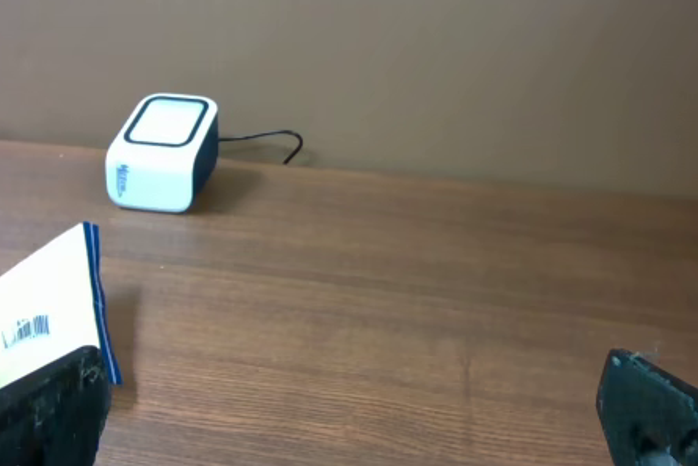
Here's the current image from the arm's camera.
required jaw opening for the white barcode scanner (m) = 0.10
